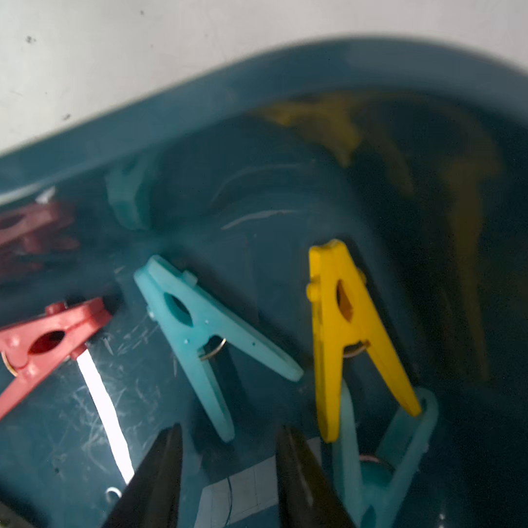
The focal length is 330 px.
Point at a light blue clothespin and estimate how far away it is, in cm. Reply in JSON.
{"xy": [369, 485], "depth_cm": 10.3}
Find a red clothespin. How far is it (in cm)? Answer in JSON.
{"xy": [35, 345], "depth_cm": 9.8}
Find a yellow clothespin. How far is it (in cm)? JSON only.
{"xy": [347, 323], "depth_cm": 9.8}
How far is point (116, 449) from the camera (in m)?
0.11
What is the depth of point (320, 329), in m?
0.10
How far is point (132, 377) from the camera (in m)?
0.10
